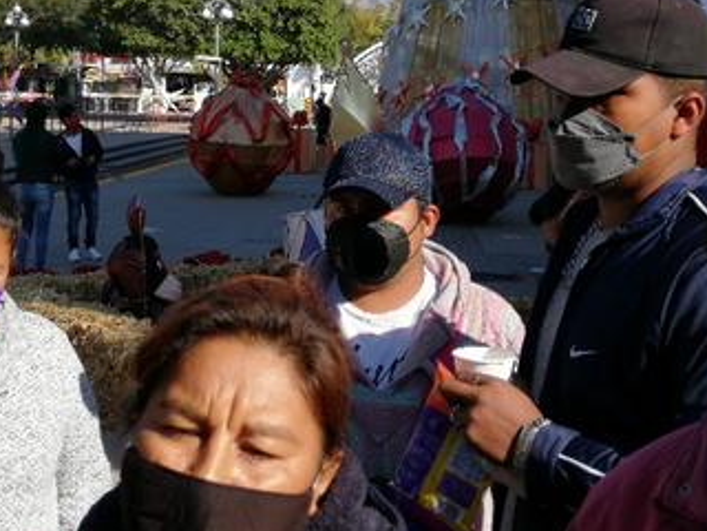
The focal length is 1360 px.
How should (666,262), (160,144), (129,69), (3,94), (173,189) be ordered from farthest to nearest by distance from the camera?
1. (129,69)
2. (3,94)
3. (160,144)
4. (173,189)
5. (666,262)

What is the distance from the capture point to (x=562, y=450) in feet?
7.32

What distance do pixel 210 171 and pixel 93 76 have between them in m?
55.0

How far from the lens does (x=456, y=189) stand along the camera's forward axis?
53.0 feet

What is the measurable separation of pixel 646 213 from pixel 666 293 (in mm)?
206

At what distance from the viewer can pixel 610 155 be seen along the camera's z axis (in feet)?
8.13

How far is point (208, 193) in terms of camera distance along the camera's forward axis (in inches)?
850

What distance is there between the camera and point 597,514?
1916mm

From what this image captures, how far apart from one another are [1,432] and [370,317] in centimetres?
87

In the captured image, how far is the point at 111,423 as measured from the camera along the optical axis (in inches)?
268

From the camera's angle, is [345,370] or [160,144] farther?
[160,144]

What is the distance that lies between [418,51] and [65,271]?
527 cm

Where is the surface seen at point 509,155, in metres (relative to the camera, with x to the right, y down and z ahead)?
(1.85, -1.30, 16.10)

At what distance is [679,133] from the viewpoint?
2.53 m

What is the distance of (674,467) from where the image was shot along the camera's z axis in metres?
1.82

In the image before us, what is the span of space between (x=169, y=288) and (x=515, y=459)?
4396 millimetres

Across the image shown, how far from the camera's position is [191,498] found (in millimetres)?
1668

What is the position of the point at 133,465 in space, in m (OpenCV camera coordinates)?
(-0.28, 0.25, 1.71)

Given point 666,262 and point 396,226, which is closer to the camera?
point 666,262

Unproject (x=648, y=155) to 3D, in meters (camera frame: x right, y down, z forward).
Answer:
(0.54, -0.20, 2.50)

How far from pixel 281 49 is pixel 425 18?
133ft

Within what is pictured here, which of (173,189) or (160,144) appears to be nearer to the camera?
(173,189)

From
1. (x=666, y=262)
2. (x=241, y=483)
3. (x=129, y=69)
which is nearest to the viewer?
(x=241, y=483)
